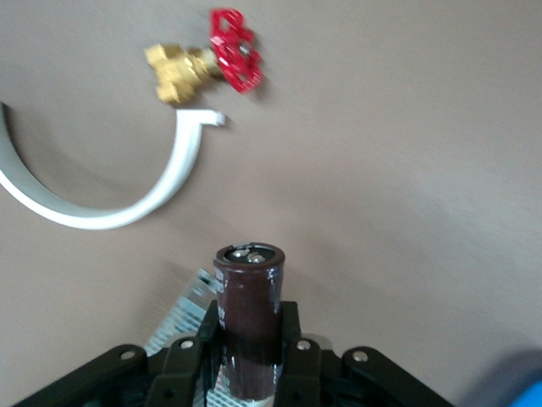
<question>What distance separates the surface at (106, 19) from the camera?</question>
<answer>9.2 in.</answer>
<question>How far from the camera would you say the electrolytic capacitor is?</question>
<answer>5.1 in.</answer>
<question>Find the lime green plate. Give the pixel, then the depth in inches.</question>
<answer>Not in view.</answer>
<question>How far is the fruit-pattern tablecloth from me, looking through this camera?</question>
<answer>No fruit-pattern tablecloth visible.</answer>
